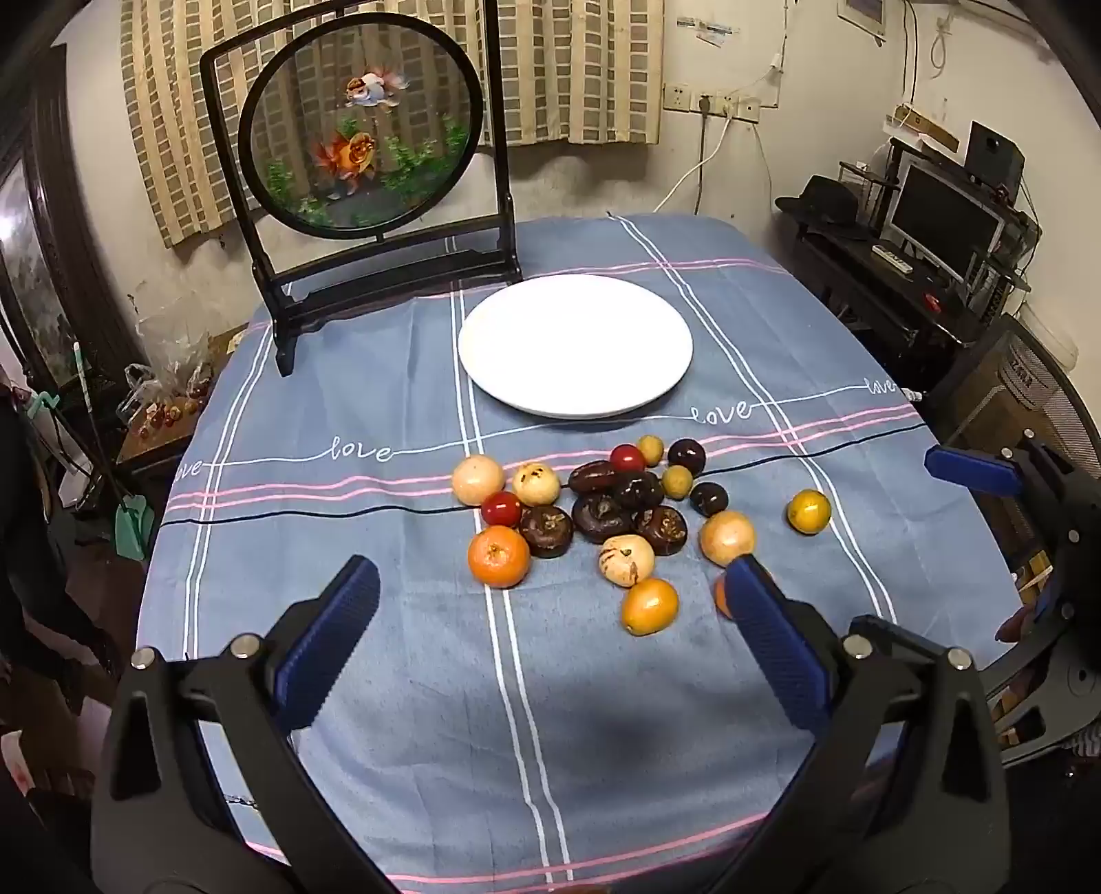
In image terms, which way, left or right, should the gripper shift to go from the tangerine near column 499, row 558 over to the yellow citrus? Answer in JSON. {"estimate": "right"}
Suppose a robot drags the yellow citrus a little to the right. Relative to the image, is that toward the centre or away from the centre? Answer in JSON. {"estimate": "away from the centre"}
If an object at the centre and the black-framed round goldfish screen were listed from left to right, would the black-framed round goldfish screen be listed before or after the centre object? Answer in JSON. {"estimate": "before"}
Suppose the black-framed round goldfish screen gets nudged to the left in the picture; would it end up more centred? Answer in JSON. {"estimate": "no"}
